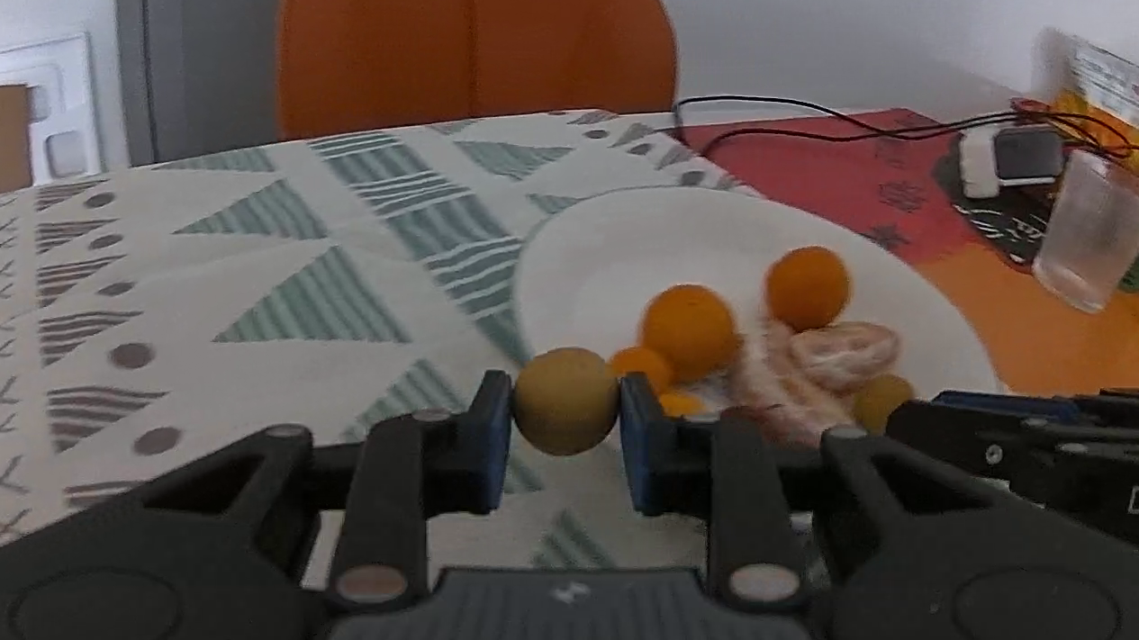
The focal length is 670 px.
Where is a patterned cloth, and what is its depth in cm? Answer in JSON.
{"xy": [53, 345], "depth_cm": 20.8}
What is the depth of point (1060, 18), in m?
0.591
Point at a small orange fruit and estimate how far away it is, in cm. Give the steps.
Location: (689, 325)
Edge pixels: (657, 295), (724, 366)
Size in the image = √((724 - 657)² + (366 - 295)²) = 98 px
Physical size ≈ 3.8 cm
Depth = focal length · physical size / size in the image = 670 · 3.8 / 98 = 26.0 cm
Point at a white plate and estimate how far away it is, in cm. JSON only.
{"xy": [588, 272], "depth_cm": 28.1}
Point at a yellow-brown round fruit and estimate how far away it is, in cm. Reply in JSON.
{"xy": [564, 410], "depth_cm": 13.4}
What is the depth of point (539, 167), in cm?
41.0
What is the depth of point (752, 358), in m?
0.251
